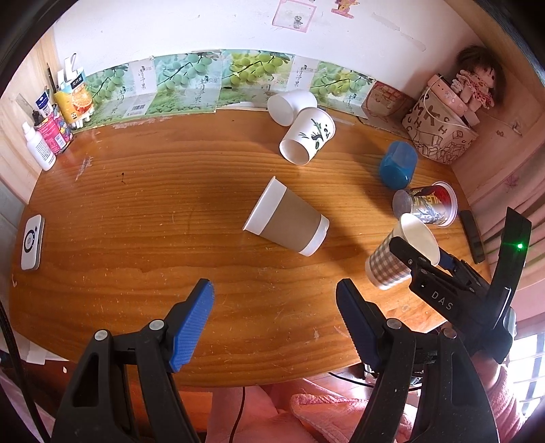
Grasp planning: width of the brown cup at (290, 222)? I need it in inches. 2.2 inches
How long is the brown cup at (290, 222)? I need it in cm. About 8.2 centimeters, I think.
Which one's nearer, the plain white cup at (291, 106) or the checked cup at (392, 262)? The checked cup, it seems.
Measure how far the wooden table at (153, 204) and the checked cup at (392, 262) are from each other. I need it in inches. 12.2 inches
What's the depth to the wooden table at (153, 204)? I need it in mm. 255 millimeters from the camera.
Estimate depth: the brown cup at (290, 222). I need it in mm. 218 millimeters or so.
